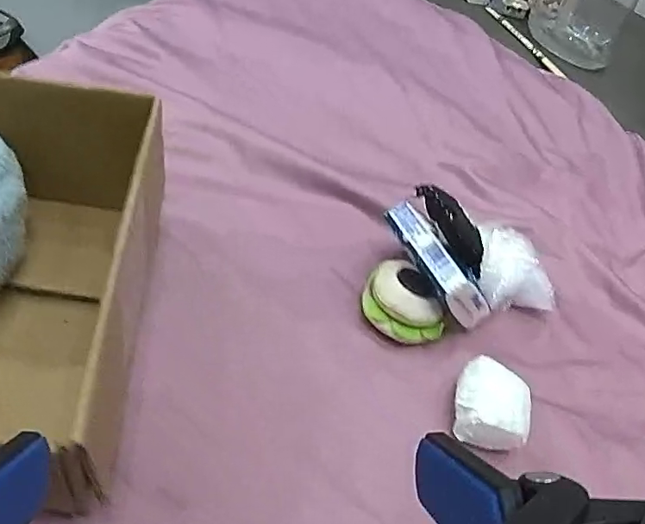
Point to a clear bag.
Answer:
(515, 265)

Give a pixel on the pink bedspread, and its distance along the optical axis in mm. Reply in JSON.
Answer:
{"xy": [329, 76], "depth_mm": 503}

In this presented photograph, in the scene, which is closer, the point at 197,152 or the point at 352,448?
the point at 352,448

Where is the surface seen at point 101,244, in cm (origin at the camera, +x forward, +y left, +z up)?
(35.3, 12.6, 1.1)

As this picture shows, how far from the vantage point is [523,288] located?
15.52 inches

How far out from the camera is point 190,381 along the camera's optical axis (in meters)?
0.323

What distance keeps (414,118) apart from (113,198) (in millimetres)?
250

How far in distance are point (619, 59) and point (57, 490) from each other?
824 millimetres

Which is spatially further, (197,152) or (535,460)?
(197,152)

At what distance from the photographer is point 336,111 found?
1.582 feet

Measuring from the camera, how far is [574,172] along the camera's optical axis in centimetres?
51.4

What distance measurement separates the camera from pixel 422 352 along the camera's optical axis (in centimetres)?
36.7

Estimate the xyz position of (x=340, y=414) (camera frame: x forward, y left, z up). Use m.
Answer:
(0.332, -0.010, -0.080)

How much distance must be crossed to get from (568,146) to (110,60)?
39.2cm

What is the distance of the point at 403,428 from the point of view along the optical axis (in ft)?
1.094

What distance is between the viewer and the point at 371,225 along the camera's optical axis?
0.420 m

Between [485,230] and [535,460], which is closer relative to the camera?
[535,460]

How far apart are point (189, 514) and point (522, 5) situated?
0.715 meters

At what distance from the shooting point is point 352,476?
1.018 ft
